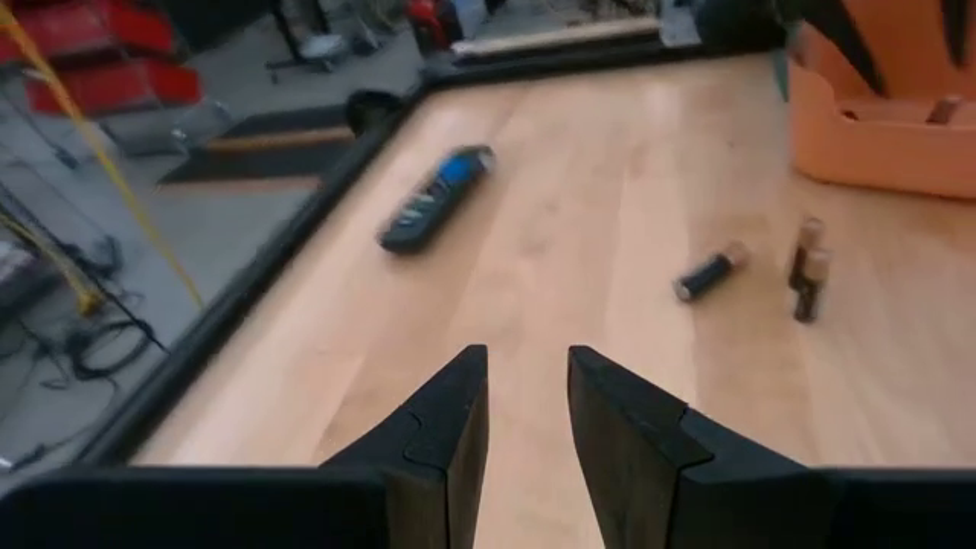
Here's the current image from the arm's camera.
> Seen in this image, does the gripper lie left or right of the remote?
Right
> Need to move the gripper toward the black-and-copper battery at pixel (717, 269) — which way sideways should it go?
Right
